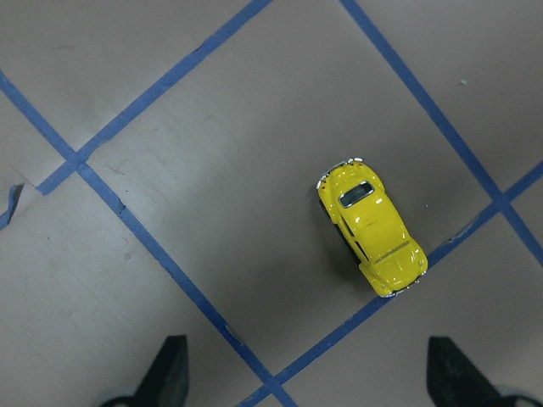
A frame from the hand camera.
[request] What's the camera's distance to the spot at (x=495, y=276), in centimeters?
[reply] About 32.8cm
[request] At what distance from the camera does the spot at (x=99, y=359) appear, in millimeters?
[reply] About 325mm
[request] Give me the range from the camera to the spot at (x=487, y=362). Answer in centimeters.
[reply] About 33.5cm
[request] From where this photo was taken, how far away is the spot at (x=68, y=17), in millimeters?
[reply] About 296mm
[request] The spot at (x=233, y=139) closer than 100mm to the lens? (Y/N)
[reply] N
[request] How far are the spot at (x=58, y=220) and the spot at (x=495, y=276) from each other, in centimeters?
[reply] About 35.9cm
